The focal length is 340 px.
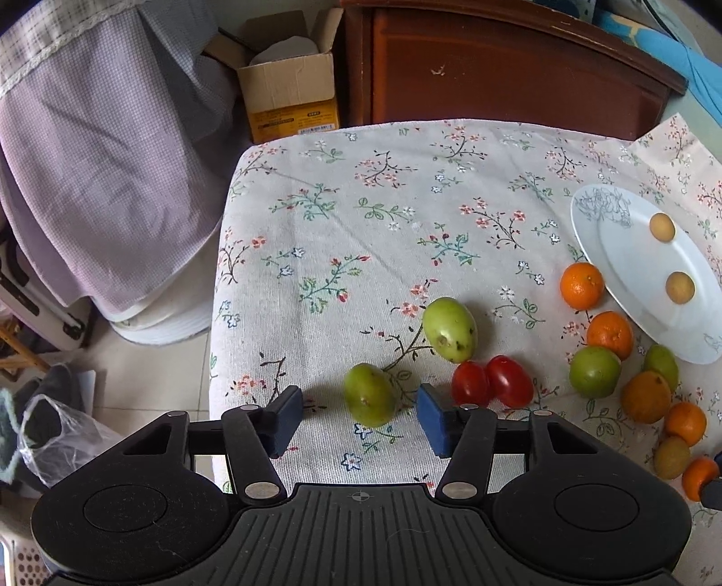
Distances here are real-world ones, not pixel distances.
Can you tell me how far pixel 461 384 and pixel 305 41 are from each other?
58.9 centimetres

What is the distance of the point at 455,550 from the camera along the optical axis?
0.045m

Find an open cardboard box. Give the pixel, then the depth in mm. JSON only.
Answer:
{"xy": [289, 90], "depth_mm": 365}

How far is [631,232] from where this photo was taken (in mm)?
239

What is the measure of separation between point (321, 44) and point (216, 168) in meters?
0.256

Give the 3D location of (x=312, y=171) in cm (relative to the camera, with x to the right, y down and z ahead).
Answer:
(-4.4, -12.2, 27.5)

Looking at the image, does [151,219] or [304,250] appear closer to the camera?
[304,250]

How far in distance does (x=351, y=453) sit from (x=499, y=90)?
1.210ft

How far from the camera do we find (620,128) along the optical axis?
317 millimetres

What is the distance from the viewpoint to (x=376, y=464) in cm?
14.8

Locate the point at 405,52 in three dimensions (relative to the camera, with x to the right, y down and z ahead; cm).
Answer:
(4.1, -24.4, 24.6)

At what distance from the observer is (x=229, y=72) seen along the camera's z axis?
33.2 centimetres

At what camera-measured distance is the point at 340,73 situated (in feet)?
1.220

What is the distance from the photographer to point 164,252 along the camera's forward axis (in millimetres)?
412

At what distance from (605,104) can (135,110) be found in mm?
570

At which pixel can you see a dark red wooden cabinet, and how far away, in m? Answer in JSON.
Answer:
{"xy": [497, 72], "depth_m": 0.265}

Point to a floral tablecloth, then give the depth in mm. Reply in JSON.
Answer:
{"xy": [406, 217], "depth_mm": 243}

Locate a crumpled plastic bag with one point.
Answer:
(59, 437)

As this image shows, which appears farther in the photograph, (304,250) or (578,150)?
(578,150)

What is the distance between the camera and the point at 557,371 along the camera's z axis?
0.570ft
